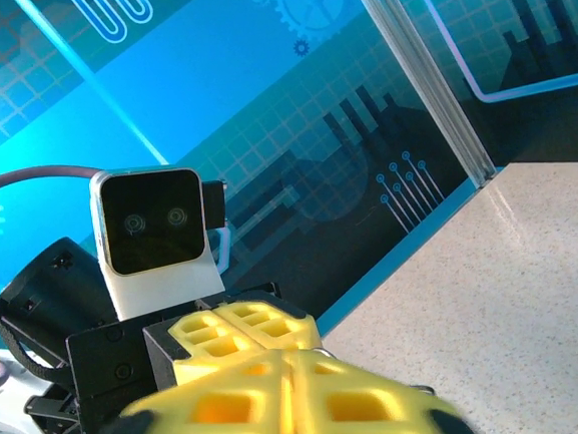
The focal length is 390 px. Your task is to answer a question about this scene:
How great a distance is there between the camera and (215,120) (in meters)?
0.700

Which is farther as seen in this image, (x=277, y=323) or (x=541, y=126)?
(x=541, y=126)

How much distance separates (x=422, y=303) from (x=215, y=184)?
1.735 feet

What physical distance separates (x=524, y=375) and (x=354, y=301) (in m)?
0.366

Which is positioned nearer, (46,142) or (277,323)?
(277,323)

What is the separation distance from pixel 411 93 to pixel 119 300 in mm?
770

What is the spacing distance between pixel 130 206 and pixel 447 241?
0.663 m

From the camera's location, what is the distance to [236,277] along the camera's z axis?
744 mm

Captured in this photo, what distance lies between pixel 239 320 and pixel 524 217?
63.7 centimetres

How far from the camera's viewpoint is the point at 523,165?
75.5cm

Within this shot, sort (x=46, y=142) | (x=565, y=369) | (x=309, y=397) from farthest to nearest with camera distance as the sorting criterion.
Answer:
(x=46, y=142) > (x=565, y=369) > (x=309, y=397)

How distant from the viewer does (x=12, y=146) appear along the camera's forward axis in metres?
0.609

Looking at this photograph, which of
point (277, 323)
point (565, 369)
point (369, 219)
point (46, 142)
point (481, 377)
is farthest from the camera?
point (369, 219)

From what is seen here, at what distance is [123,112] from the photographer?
0.652m

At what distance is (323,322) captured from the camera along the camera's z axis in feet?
2.560

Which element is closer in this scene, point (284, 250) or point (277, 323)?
point (277, 323)

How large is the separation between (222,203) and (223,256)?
557 mm

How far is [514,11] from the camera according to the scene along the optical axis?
1.897 ft

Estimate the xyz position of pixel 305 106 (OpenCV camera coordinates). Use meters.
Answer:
(0.030, -0.208, 0.745)

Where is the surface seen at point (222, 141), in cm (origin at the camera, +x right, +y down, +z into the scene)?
(-12.0, -13.5, 70.8)

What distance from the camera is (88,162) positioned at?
0.644 metres

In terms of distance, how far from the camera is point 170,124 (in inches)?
26.66

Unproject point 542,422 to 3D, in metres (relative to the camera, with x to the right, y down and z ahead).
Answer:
(0.248, 0.201, 0.381)
